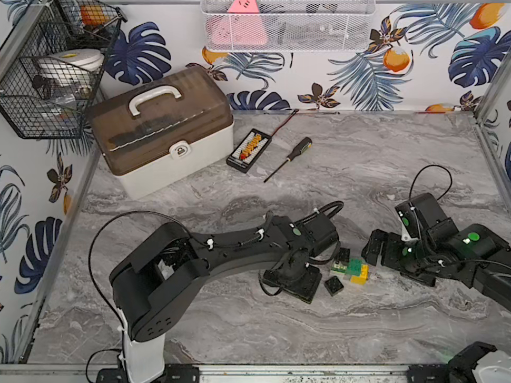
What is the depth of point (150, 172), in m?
0.94
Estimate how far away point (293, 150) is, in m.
1.12
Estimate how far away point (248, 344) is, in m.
0.81
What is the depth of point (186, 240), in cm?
51.0
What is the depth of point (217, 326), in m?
0.84
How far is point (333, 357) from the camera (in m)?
0.80
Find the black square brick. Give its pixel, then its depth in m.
(333, 285), 0.873 m
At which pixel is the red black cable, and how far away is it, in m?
(294, 112), 1.236 m
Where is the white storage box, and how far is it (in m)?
(159, 134), 0.903 m
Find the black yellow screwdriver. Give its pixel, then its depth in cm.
(306, 144), 112.2 cm
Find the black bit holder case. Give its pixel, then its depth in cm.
(248, 151), 110.9 cm
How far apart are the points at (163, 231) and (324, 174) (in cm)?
64.9
